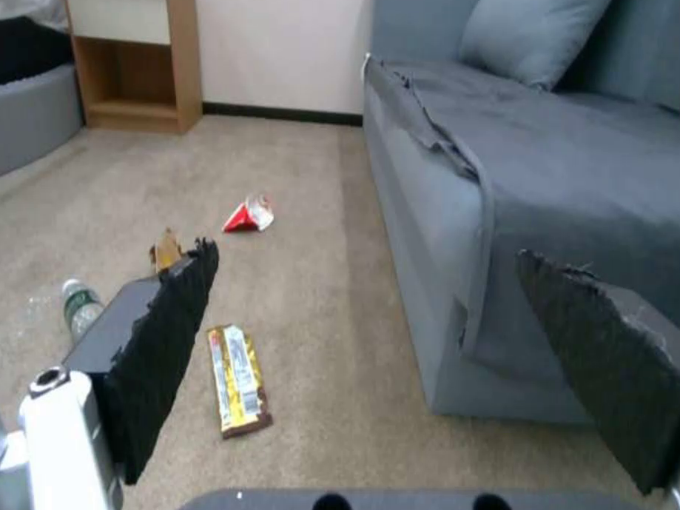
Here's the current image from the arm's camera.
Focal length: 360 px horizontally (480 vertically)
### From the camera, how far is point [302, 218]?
1.06m

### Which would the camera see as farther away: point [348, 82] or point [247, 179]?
point [348, 82]

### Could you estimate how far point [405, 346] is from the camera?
0.71m

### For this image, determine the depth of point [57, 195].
1.02m

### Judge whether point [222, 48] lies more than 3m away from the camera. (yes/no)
no

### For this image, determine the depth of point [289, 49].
1.74m

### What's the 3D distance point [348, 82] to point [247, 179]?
0.80m

